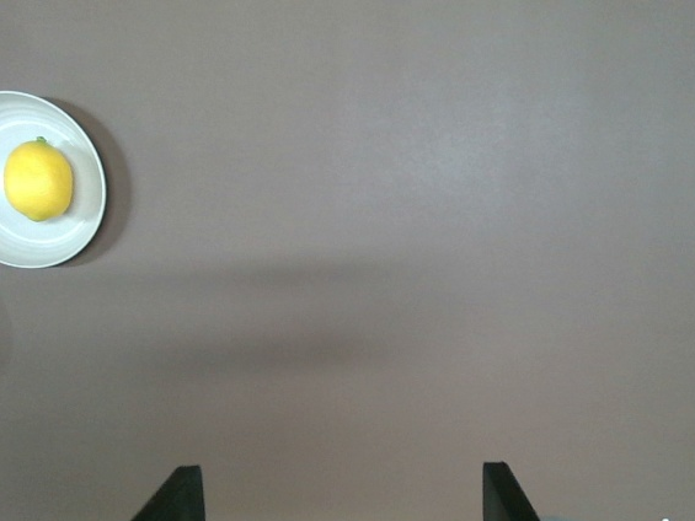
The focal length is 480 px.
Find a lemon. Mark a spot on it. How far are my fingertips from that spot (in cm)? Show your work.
Where the fingertips would meet: at (344, 470), depth ≈ 16.4 cm
Lemon: at (39, 181), depth ≈ 51.3 cm
Forward = object depth − fingertip depth = 51.3 − 16.4 = 34.9 cm
Right of the fingertips ≈ -35.4 cm
Down from the fingertips ≈ -18.6 cm
Straight-line distance = √(forward² + right² + down²) = √(34.9² + (-35.4)² + (-18.6)²) = 53.1 cm
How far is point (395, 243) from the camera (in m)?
0.573
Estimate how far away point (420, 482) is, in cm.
63.2
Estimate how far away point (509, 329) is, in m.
0.590
